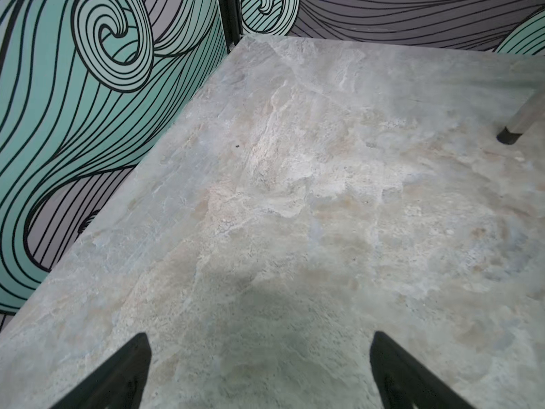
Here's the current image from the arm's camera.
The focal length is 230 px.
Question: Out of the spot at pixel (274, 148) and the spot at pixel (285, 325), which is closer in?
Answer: the spot at pixel (285, 325)

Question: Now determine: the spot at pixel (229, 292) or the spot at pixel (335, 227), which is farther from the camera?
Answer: the spot at pixel (335, 227)

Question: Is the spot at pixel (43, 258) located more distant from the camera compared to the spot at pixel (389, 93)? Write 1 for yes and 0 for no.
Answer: 0

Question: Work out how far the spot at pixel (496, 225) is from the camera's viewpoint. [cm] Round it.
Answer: 21 centimetres

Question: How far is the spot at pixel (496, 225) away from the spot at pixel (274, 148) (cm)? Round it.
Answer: 21 centimetres

